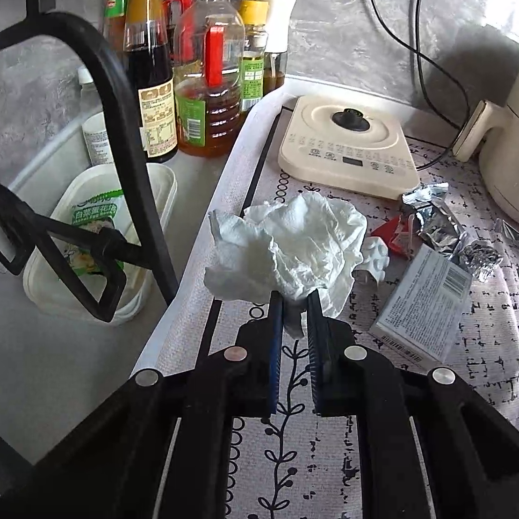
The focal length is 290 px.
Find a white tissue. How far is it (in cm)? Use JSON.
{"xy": [298, 246], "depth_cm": 13.1}
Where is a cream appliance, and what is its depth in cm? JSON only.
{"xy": [345, 145], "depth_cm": 34.9}
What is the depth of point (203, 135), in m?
0.32
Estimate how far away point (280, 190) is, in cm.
31.6
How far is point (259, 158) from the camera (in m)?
0.35
